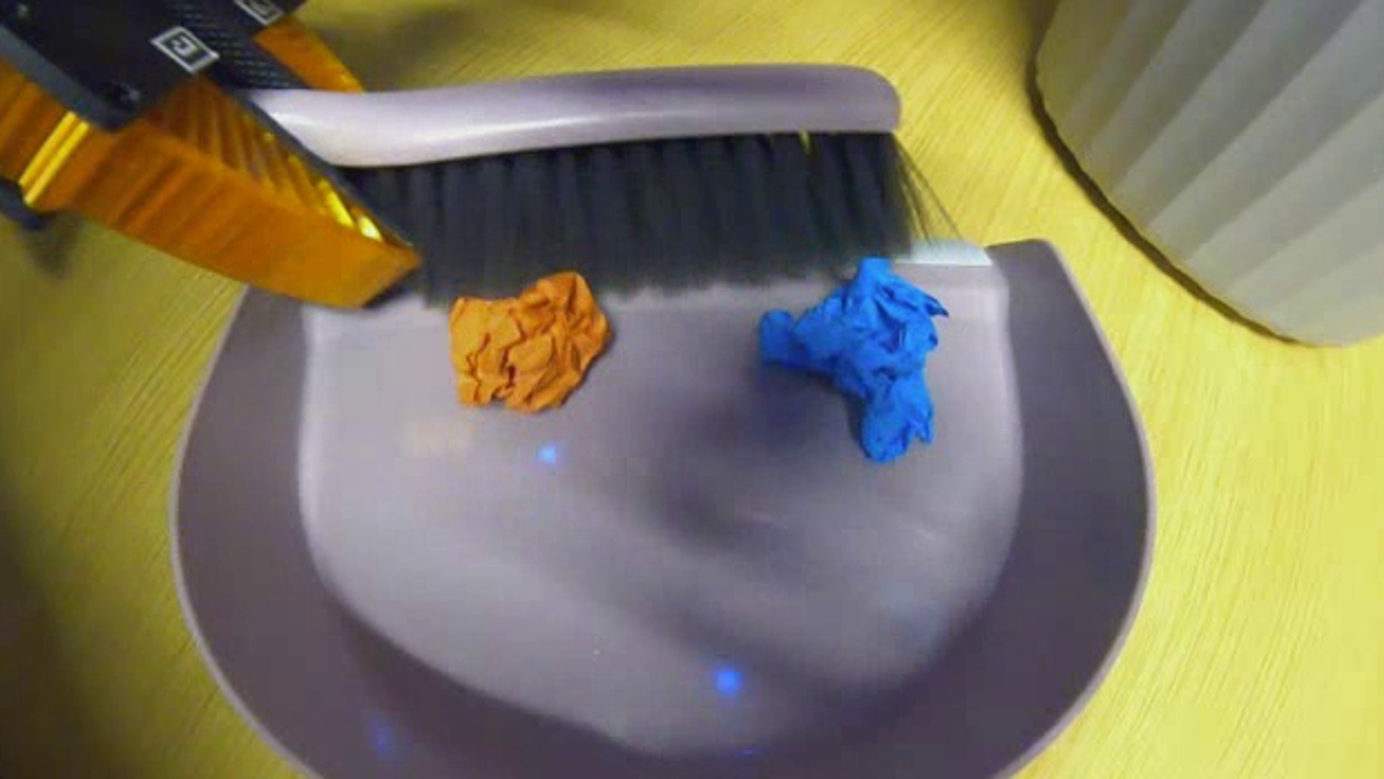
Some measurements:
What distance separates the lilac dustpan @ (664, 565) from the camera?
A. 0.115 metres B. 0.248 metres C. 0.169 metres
C
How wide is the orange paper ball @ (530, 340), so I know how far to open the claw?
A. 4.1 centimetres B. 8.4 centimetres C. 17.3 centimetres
A
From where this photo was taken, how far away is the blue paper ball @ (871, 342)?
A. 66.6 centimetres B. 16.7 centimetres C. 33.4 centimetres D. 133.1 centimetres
B
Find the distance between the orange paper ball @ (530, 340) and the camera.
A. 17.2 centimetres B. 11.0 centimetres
A
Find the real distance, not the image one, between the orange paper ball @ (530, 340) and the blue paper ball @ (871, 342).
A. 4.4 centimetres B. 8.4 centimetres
B
